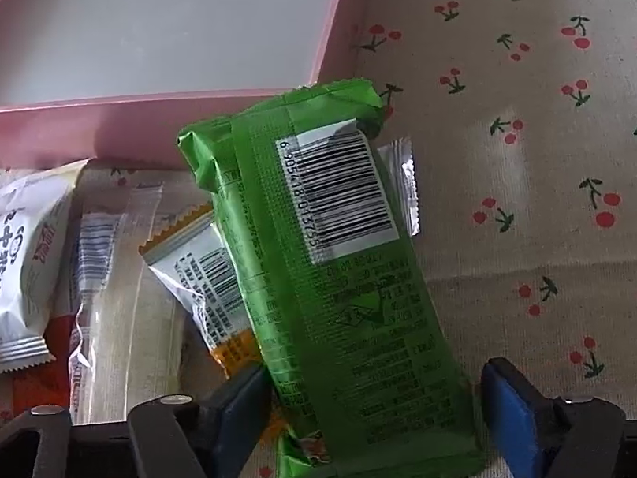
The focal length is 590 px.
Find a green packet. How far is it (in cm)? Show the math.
Location: (370, 382)
Edges: (251, 321), (418, 272)
Span in pixels = sqrt((418 - 251)**2 + (321 - 272)**2) = 174 px
Actual span ~ 4.0 cm
Distance = focal length * actual span / span in pixels = 590 * 4.0 / 174 = 13.6 cm
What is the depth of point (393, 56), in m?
0.23
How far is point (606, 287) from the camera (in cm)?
17.3
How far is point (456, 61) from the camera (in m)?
0.22
